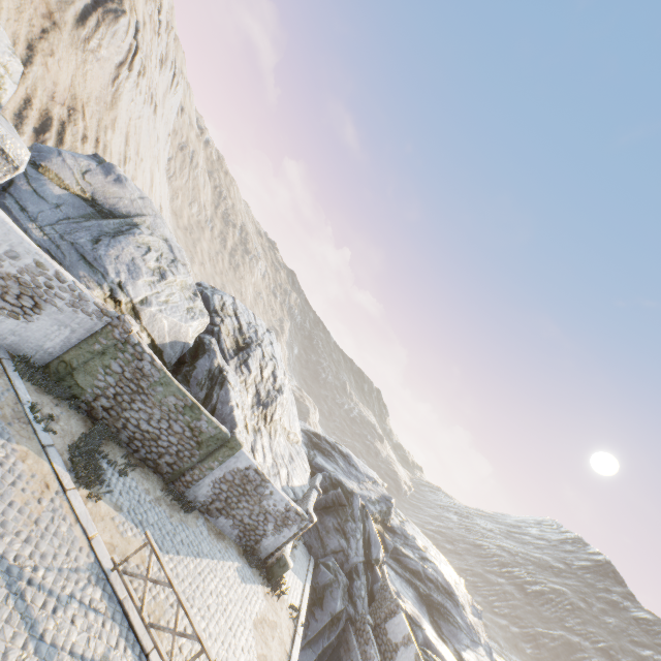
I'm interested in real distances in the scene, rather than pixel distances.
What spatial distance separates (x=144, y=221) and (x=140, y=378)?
8.53m

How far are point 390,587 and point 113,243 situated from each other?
1077 inches

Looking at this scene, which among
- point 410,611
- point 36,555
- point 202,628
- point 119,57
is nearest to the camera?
point 36,555

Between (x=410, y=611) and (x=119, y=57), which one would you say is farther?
(x=119, y=57)

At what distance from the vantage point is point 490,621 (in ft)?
252

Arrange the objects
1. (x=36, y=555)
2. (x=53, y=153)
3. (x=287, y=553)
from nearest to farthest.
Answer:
(x=36, y=555) < (x=53, y=153) < (x=287, y=553)

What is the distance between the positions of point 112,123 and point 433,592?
50.8 m

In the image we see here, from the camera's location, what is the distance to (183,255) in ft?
59.4

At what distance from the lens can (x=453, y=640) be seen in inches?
1069

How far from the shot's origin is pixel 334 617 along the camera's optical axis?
20656 millimetres

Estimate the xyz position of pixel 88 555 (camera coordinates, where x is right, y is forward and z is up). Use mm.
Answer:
(-6154, 8398, -5708)

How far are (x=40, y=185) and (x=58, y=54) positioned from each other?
20.8 metres

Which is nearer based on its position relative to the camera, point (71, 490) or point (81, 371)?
point (71, 490)

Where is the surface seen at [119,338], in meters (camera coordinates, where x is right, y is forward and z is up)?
(-7.33, 11.48, -0.27)

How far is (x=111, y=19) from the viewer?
27.8 metres

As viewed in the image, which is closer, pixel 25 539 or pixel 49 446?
pixel 25 539

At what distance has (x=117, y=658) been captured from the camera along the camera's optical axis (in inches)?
292

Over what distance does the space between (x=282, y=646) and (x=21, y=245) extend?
55.5 feet

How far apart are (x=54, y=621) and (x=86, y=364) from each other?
23.6ft

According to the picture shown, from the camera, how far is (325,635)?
65.1 feet

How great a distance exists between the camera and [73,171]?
13547mm

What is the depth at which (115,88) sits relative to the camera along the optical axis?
97.5 ft

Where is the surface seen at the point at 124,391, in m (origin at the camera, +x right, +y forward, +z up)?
(-7.49, 12.02, -2.23)
